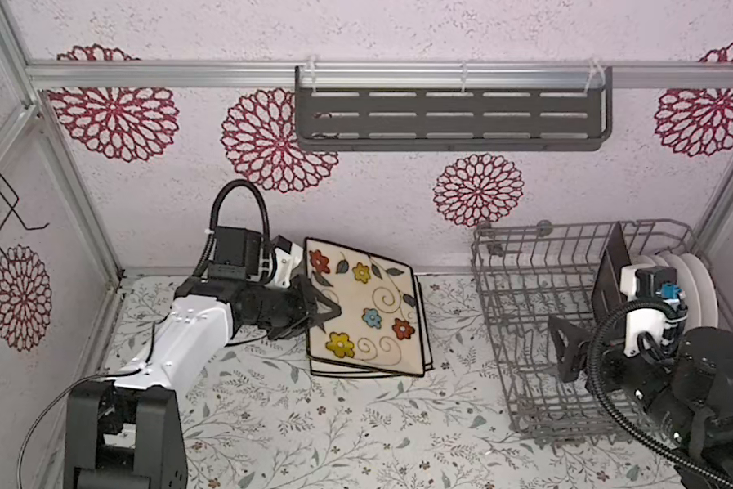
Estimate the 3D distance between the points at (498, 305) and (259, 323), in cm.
51.9
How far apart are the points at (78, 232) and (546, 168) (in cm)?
88.6
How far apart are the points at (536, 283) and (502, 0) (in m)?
0.526
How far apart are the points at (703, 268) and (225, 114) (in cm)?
82.8
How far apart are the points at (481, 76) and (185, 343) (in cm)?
64.0
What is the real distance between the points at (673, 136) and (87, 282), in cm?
112.9
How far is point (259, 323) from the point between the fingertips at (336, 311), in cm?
14.6
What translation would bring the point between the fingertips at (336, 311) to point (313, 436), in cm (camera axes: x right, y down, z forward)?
-4.1, 20.3, 5.5
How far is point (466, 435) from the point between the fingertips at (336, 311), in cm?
29.6
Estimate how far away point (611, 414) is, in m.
0.540
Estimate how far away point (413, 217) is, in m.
1.201
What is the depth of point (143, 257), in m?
1.250
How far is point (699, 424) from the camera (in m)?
0.539
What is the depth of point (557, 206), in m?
1.170
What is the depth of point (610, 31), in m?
0.915
